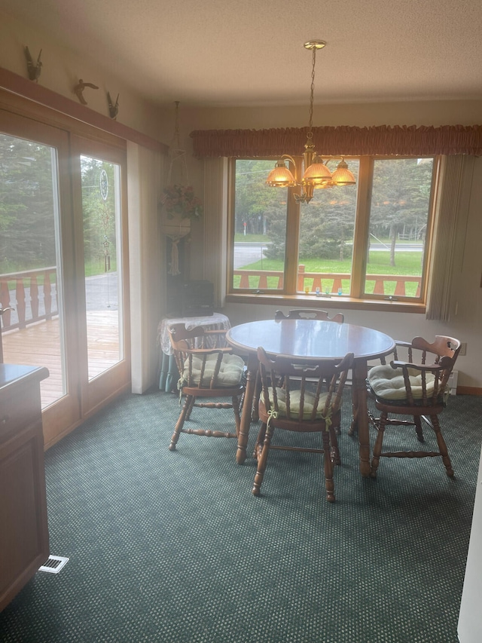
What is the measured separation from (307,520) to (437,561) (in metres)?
0.60

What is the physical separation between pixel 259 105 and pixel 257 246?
1.25m

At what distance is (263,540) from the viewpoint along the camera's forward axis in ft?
6.95

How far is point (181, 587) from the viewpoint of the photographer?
6.00ft

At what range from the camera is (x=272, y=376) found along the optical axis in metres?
2.37

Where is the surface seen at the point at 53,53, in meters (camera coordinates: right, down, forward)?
(-1.09, -1.57, 2.66)

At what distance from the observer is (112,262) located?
3629 millimetres

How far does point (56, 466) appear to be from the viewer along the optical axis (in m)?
2.72

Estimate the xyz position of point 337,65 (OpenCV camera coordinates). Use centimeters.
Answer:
(64, -170, 302)

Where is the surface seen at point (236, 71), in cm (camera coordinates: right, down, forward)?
(-3, -175, 319)

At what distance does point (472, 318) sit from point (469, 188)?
1.11 metres

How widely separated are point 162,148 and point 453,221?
259 cm

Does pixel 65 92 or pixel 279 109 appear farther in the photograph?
pixel 279 109

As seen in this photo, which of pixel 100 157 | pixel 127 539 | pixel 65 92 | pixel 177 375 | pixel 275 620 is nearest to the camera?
pixel 275 620

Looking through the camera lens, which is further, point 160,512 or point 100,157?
point 100,157

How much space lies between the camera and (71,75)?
2832mm

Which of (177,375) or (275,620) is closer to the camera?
(275,620)

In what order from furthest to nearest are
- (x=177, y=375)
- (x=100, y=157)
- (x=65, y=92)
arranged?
(x=177, y=375), (x=100, y=157), (x=65, y=92)

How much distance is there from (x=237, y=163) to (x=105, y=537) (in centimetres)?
341

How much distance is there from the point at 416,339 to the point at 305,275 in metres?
1.66

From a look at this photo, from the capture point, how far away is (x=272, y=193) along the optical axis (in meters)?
4.31

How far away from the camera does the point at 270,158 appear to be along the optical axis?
426cm

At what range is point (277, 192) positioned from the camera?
4305mm
